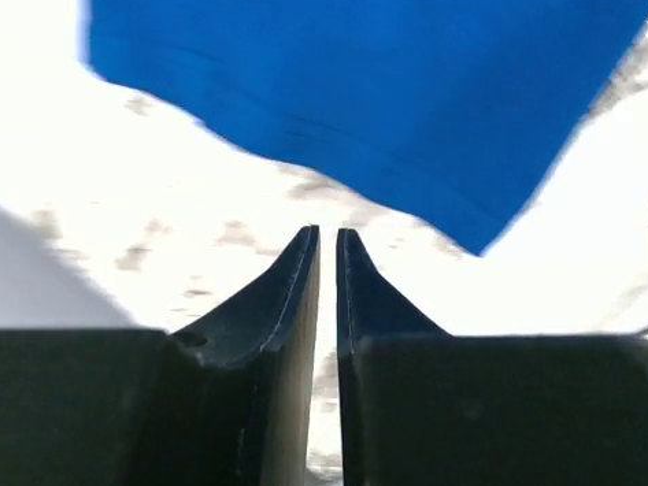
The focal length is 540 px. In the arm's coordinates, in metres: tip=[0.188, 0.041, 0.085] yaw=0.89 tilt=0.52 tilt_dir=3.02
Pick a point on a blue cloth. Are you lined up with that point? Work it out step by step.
Blue cloth: at (397, 15)
Where the gripper would land: (390, 143)
Gap right in the picture: about 0.002 m
Gap up in the picture: about 0.050 m
Picture right, in the arm's axes = (cos(yaw), sin(yaw)) = (cos(0.89), sin(0.89)) = (0.629, 0.777)
Picture up, in the arm's axes = (-sin(yaw), cos(yaw)) = (-0.777, 0.629)
Move = gap right * picture right + gap up * picture up = 0.002 * (0.629, 0.777) + 0.050 * (-0.777, 0.629) = (-0.038, 0.033) m
Target = tip + move = (0.188, 0.041) + (-0.038, 0.033) = (0.150, 0.074) m
Distance to move = sqrt((-0.038)^2 + 0.033^2) = 0.050 m
Lined up (within 0.02 m)? 0.050 >= 0.02, so no
